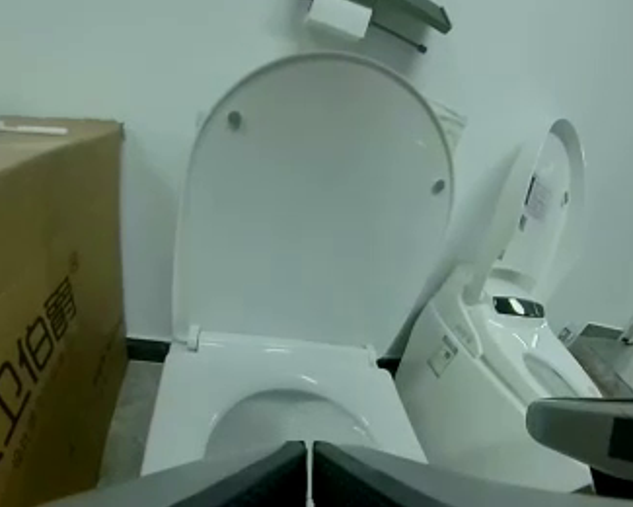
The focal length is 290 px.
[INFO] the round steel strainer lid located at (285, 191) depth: Not found.
[INFO] pixel of the lid: (312, 205)
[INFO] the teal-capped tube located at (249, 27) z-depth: Not in the image.
